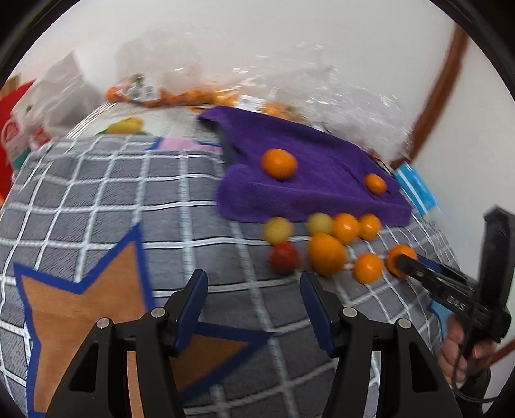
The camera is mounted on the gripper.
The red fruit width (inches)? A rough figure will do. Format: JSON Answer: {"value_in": 1}
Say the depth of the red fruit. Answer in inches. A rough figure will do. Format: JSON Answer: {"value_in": 6}
